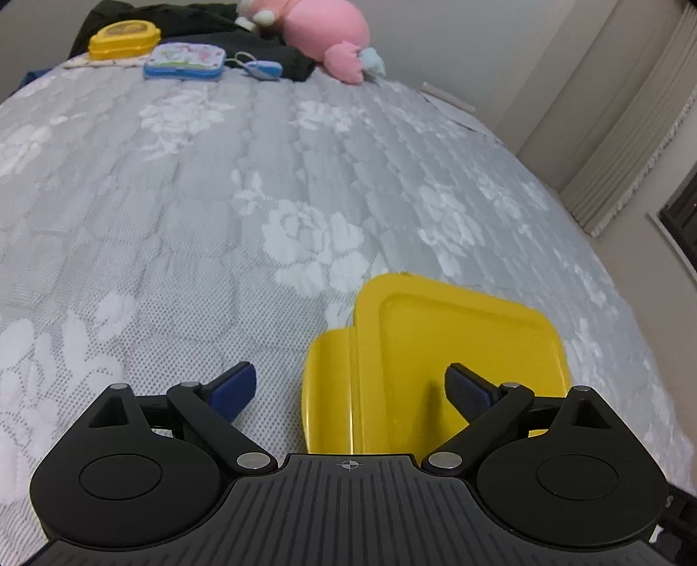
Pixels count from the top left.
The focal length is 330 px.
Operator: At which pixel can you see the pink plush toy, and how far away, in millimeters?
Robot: (323, 32), 661 millimetres
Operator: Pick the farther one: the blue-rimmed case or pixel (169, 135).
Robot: blue-rimmed case
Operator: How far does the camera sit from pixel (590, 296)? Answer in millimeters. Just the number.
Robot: 516
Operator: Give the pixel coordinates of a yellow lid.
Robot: (452, 348)
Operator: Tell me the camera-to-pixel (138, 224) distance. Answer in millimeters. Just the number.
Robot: 230
